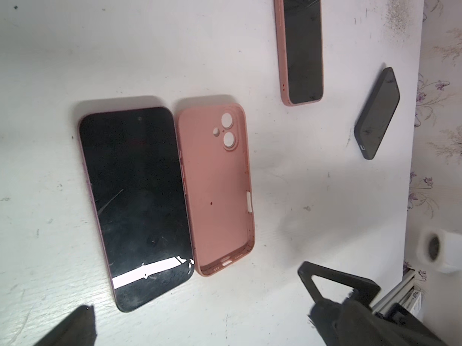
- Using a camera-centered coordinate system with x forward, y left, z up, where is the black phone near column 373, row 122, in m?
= (0.431, -0.261, 0.084)
